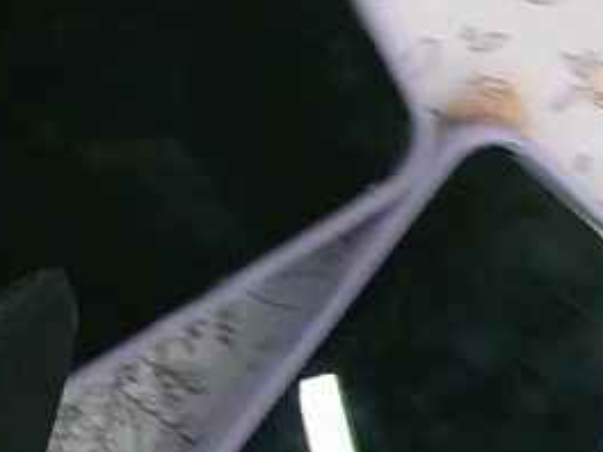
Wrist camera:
Where along the depth axis is the spot at (325, 256), counting from the camera, in mm?
200

What's the depth of the spot at (149, 341) in this frame, in mm?
185

distance camera the spot at (366, 103)
Use mm.
185

Under 83 mm from the camera, the spot at (158, 172)?
no

How far is the spot at (172, 179) from where the picture was taken, in mm?
181

